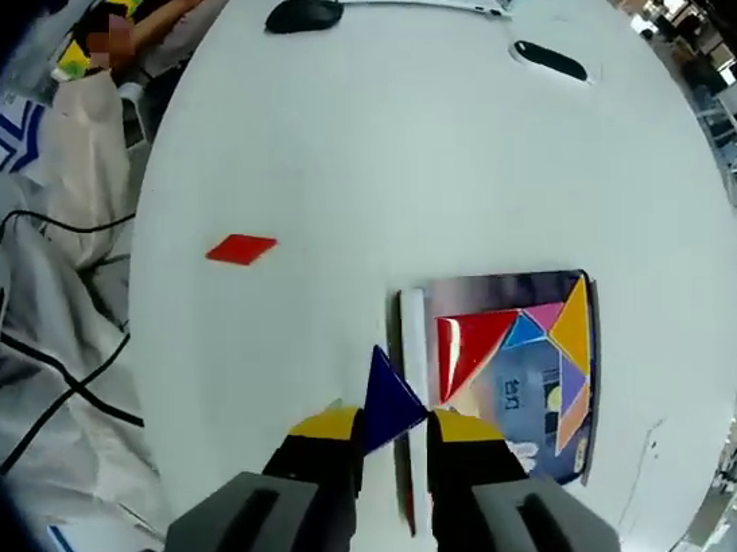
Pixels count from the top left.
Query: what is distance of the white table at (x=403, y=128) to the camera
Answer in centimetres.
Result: 22.5 cm.
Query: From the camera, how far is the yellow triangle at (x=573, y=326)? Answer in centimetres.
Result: 18.3 cm.
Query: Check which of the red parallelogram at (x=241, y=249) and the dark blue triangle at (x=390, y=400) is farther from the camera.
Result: The red parallelogram.
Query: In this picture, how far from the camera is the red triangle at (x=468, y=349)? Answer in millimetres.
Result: 182 mm.
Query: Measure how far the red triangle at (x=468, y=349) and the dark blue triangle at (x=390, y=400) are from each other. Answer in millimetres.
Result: 88 mm.
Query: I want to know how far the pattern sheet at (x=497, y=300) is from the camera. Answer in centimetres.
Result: 18.7 cm.
